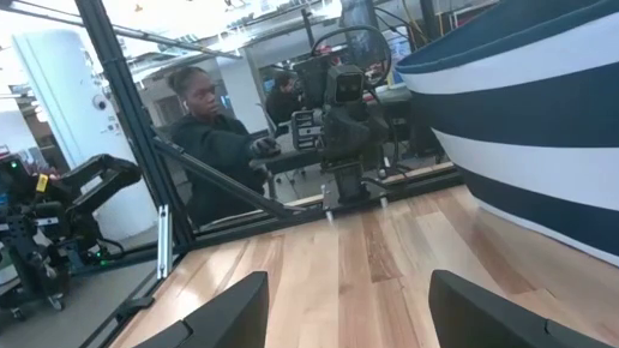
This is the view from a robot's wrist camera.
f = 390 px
**how much further does the gripper need to advance to be level with the navy striped bin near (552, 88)
(A) 8.7 inches
(B) 1.1 inches
(C) 4.3 inches
(D) 2.1 inches**
A

**How far must I translate sideways so my jaws align with the navy striped bin?
(A) right 6.9 inches
(B) left 6.9 inches**
A

